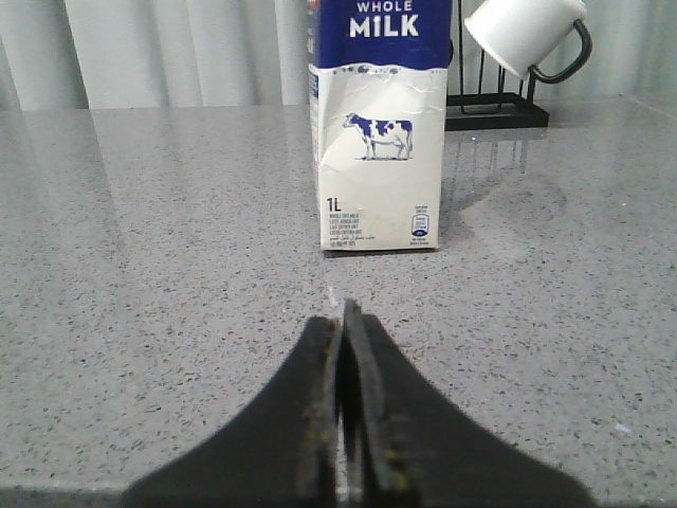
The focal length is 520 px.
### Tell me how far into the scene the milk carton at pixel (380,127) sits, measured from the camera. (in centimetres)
28.8 cm

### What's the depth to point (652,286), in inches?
11.1 in

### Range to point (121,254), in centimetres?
33.9 cm

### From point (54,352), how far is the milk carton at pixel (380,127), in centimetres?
19.9 cm

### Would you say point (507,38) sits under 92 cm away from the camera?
yep

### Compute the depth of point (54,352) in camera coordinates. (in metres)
0.249 m

